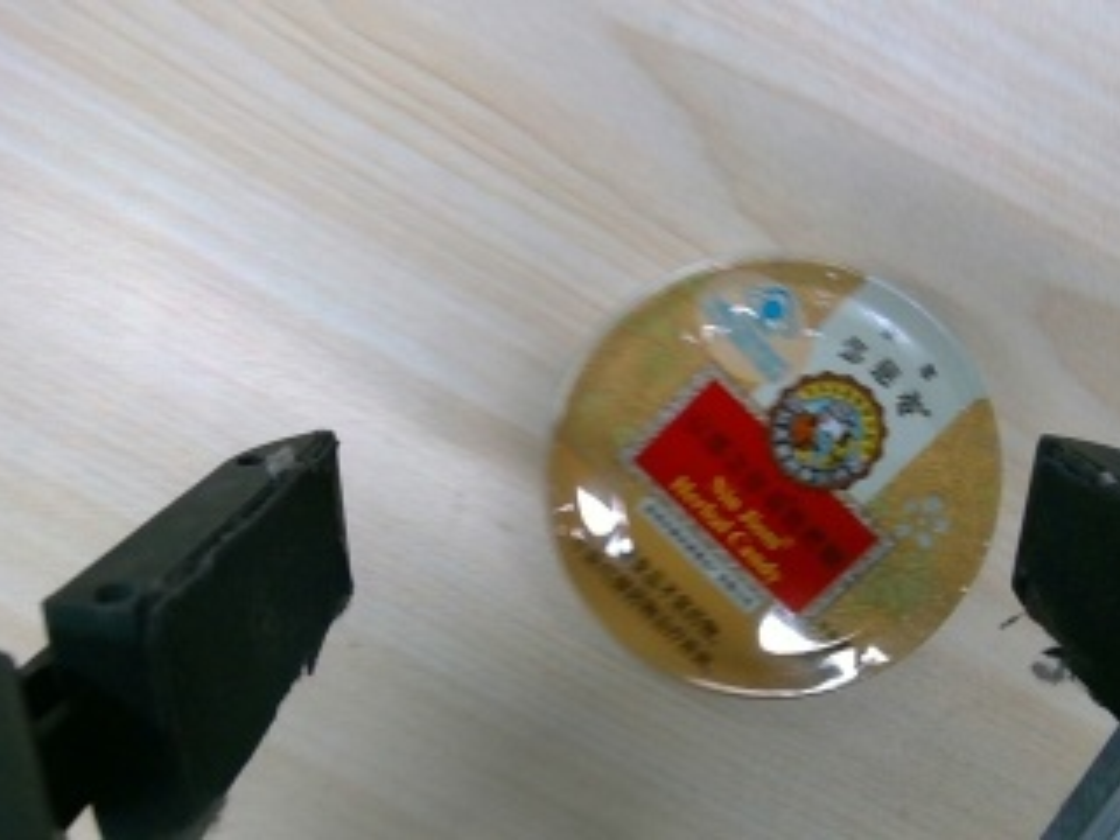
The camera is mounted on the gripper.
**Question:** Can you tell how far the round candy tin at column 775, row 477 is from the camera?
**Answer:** 11.9 centimetres

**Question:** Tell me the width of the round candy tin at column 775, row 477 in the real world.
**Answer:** 7.0 centimetres

